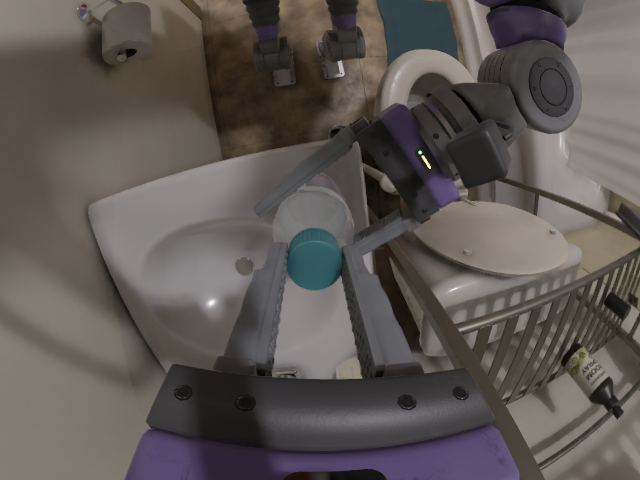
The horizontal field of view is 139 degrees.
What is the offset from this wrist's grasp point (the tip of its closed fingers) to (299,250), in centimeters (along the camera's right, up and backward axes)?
(-0.8, 0.4, 1.8)

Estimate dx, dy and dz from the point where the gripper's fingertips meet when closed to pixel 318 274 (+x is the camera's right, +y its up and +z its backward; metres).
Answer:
(0.003, -0.011, 0.012)

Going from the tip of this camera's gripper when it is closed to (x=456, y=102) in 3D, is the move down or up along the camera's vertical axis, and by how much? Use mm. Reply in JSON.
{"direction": "up", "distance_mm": 97}

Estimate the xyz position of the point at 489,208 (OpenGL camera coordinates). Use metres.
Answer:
(0.469, 0.087, -0.622)

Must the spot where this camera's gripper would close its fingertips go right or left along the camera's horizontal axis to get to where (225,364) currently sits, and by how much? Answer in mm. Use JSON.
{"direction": "left", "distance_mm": 24}

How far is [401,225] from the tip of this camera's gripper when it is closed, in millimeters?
82

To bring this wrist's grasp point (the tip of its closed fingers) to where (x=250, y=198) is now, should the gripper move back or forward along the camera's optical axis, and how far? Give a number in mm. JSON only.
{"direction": "forward", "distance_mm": 164}

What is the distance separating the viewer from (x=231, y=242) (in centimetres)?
46.5

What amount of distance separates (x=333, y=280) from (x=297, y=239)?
3.3 cm

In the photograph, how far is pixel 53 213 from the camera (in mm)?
248

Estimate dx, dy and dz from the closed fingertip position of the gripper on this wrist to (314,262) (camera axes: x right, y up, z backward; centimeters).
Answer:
(0.0, -0.3, 1.5)

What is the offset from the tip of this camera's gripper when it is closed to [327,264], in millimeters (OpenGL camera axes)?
(8, -4, 14)

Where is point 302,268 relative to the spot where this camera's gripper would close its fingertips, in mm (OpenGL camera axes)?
(-7, -7, 13)

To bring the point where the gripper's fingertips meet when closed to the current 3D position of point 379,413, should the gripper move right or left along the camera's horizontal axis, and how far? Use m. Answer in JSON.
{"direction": "right", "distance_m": 0.017}

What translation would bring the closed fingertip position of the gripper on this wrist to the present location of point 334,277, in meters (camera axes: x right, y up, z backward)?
(0.012, -0.013, 0.010)

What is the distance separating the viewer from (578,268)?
1.314 feet

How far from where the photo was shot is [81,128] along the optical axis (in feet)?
0.985

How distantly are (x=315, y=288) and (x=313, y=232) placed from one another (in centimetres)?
3.4

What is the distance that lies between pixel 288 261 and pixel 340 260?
0.100 feet

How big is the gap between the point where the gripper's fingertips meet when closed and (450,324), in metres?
0.164
